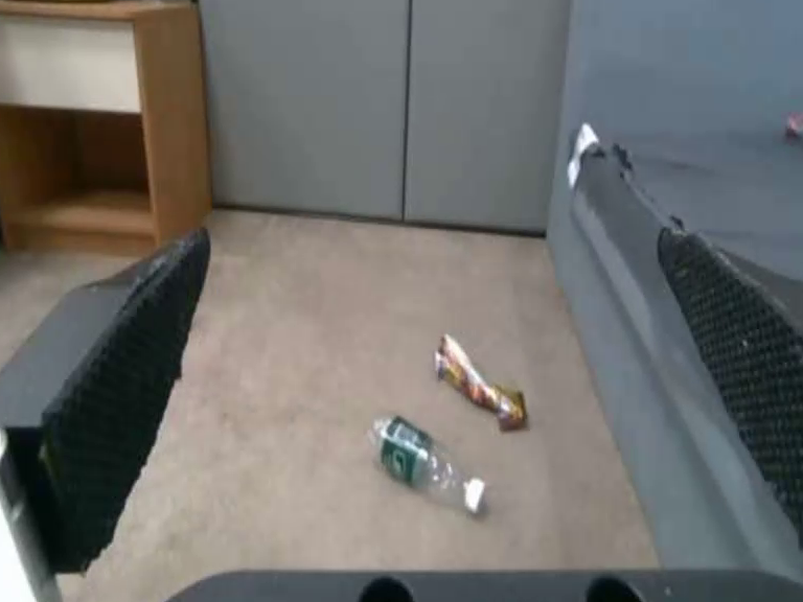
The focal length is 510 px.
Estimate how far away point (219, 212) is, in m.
1.494
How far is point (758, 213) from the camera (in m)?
0.600
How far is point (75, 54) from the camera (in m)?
1.078
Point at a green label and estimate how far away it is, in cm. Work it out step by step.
Pixel: (407, 444)
Edges: (383, 440), (425, 461)
Size in pixels = √((425 - 383)² + (461 - 440)²) = 47 px
Real size ≈ 6.1 cm
Distance = focal length · real size / size in pixels = 510 · 6.1 / 47 = 66.2 cm
